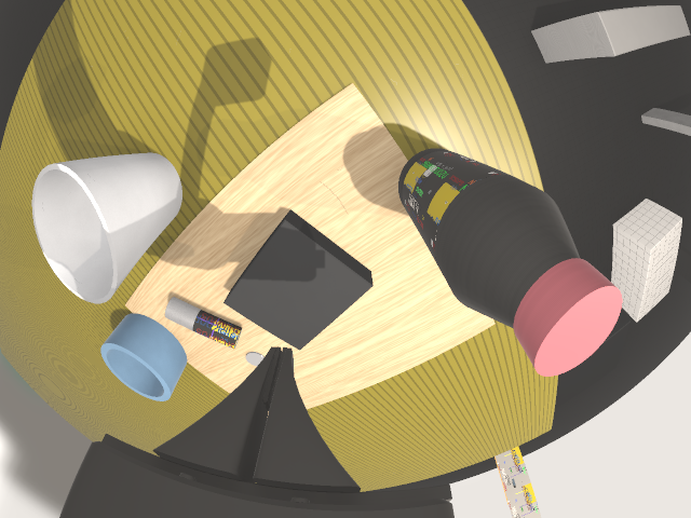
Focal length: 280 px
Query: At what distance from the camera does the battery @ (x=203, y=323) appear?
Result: Estimated at 20.9 cm.
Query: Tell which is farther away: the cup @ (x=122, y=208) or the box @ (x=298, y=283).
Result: The box is further away.
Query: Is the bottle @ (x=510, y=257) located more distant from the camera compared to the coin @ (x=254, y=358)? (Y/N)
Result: N
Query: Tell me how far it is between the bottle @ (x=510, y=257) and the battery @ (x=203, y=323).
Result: Best guess: 22.6 cm.
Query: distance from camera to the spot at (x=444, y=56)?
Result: The spot at (x=444, y=56) sits about 13.1 cm away.
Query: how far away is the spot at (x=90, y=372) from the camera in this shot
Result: Roughly 31.9 cm.
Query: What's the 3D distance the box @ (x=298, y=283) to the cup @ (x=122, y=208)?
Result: About 11.9 cm apart.
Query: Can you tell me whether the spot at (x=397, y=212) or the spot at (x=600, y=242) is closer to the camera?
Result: The spot at (x=397, y=212) sits closer.
